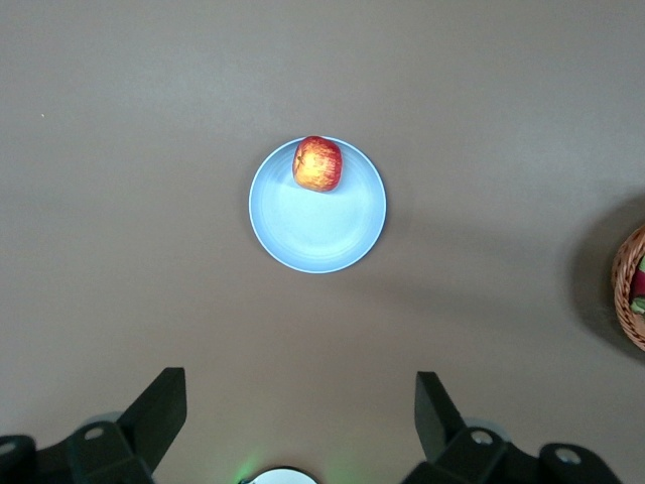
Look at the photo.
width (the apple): 6.5 cm
